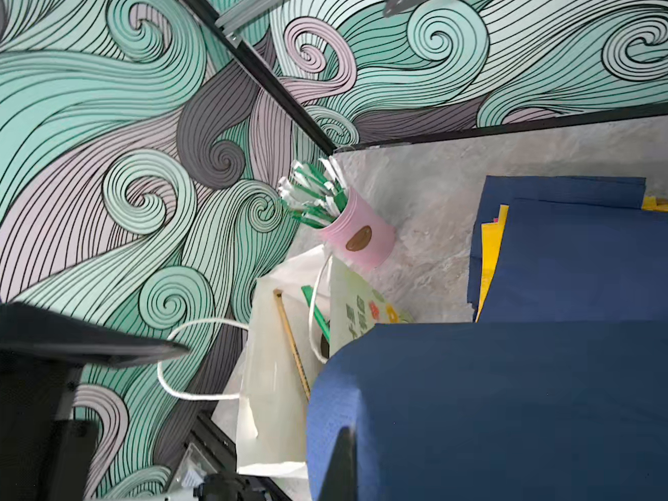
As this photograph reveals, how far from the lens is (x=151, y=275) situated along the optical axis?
0.755m

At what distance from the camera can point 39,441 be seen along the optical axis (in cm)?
18.1

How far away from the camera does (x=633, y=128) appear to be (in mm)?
490

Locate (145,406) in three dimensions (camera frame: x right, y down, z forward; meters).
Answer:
(-0.399, 0.313, 0.766)

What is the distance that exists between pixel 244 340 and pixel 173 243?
0.973 ft

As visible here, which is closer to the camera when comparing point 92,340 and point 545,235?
point 92,340

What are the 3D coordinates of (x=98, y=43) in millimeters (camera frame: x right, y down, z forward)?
(-423, -350, 650)

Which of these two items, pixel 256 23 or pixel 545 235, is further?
pixel 256 23

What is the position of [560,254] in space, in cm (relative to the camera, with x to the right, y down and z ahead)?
(29.7, 0.5, 43.1)

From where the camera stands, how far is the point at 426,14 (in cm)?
56.2

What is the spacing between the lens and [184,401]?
823mm

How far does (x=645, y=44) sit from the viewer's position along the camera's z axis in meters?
0.450

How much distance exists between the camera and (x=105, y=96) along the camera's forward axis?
2.186ft

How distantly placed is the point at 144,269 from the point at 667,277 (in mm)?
852

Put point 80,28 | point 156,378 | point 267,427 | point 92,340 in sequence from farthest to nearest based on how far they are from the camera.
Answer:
point 156,378 > point 80,28 > point 267,427 > point 92,340

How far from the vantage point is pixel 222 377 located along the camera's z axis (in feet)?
2.895

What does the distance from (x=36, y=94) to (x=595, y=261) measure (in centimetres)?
87.5

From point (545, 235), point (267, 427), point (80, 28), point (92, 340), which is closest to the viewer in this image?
point (92, 340)

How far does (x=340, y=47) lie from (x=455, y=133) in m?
0.296

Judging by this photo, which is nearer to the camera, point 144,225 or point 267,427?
point 267,427

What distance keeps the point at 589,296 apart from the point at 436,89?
1.536ft

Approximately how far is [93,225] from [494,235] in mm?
708

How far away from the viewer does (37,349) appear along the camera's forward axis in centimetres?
16.3
